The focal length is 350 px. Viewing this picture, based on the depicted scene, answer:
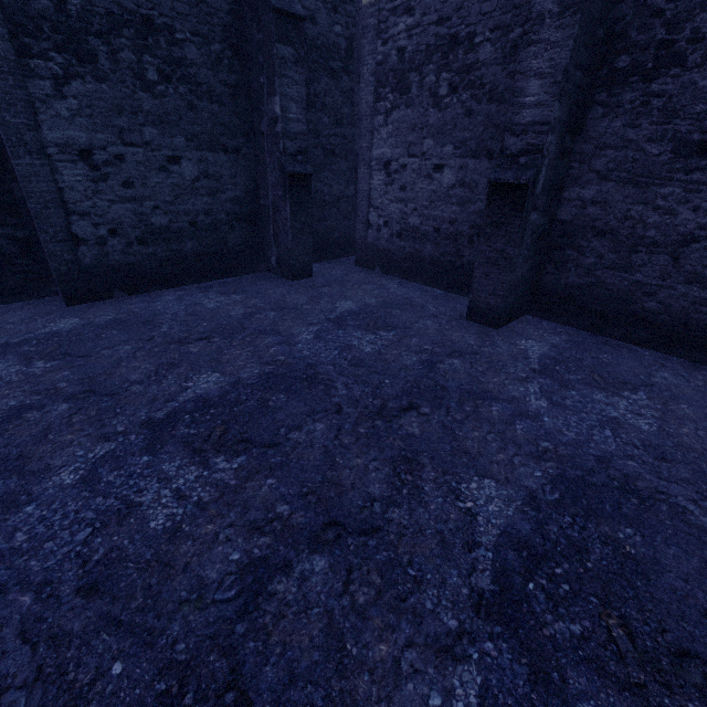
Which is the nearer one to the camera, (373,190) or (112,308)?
(112,308)

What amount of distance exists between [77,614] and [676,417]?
5586 millimetres

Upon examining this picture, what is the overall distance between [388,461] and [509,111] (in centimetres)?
506

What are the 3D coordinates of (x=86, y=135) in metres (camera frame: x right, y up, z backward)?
(-4.35, 3.56, -5.77)

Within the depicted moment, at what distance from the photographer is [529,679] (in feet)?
6.08

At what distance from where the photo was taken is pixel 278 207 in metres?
7.69

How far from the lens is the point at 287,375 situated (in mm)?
4504

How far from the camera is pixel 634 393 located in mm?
4324

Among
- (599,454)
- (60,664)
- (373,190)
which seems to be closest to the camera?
(60,664)

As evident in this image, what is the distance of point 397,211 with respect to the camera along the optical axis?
8109 millimetres

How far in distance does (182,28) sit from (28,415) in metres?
6.75

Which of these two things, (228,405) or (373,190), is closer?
(228,405)

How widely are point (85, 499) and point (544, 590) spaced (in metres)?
3.37

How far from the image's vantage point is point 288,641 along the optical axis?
1.98 meters

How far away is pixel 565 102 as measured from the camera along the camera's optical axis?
4.73m

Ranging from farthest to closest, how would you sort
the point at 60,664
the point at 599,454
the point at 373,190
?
the point at 373,190 → the point at 599,454 → the point at 60,664

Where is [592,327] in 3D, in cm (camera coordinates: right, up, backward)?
(400, 43, -591)

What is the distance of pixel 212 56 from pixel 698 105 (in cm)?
761

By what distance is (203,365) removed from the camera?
4668 mm

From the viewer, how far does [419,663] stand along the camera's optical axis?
6.24 ft

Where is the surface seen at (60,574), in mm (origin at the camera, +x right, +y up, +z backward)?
(-1875, -1416, -2260)

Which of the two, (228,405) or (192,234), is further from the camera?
(192,234)

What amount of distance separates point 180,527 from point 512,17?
7.98 m
